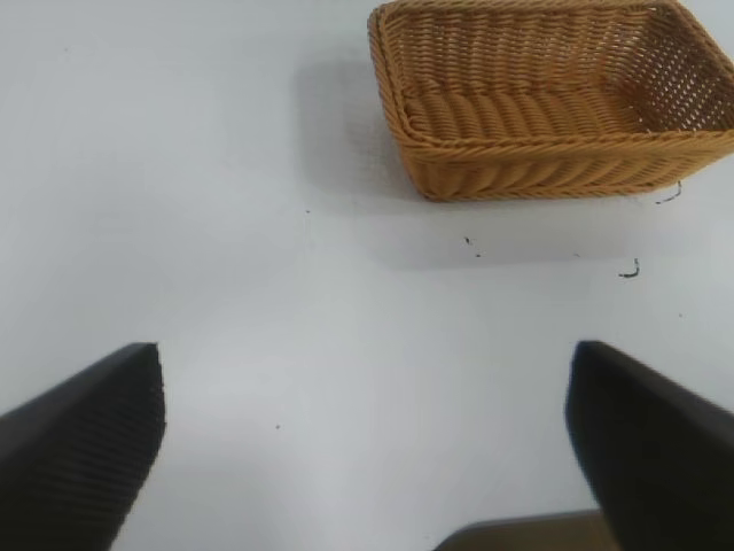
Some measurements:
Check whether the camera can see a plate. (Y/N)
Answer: N
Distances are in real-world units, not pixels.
What distance is there between the spot at pixel column 625, row 211 and the spot at pixel column 356, row 279? Answer in a sentence.
Answer: The spot at pixel column 625, row 211 and the spot at pixel column 356, row 279 are 199 mm apart.
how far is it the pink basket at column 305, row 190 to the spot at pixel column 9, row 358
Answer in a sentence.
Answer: There isn't a pink basket in this view.
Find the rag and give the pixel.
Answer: I can't tell, because I don't see any rag.
